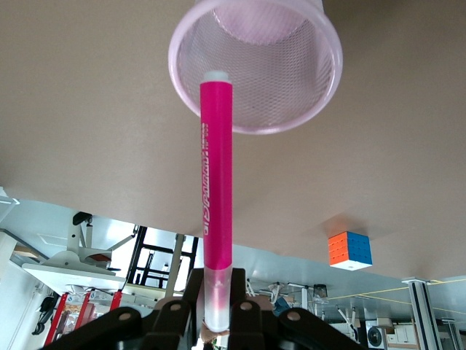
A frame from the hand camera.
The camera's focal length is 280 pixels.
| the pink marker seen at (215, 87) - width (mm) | 13 |
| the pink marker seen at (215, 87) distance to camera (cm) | 12 |
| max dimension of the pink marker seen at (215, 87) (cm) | 13 |
